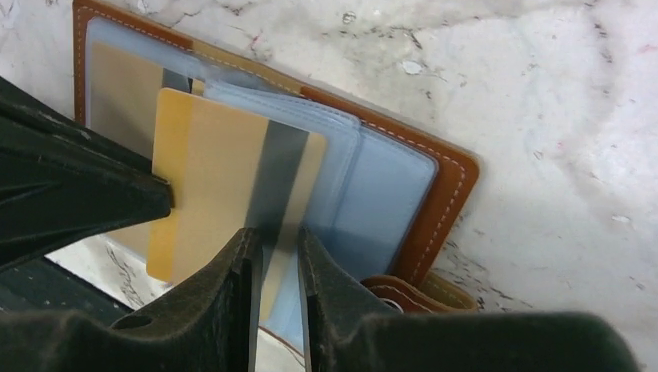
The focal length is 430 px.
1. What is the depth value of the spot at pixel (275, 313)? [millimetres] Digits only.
167
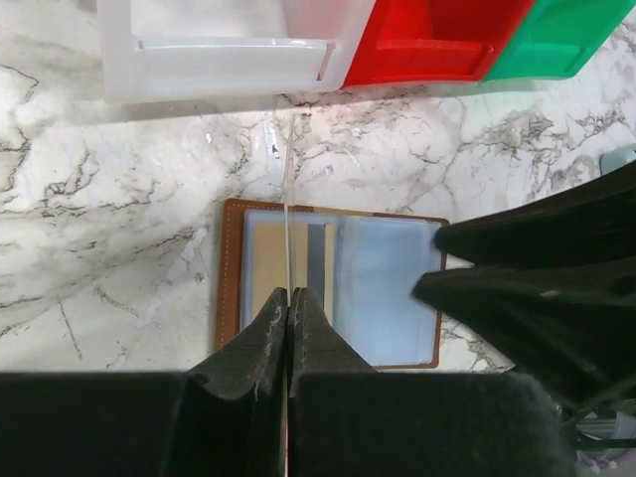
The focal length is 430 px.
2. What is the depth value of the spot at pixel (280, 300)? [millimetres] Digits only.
129
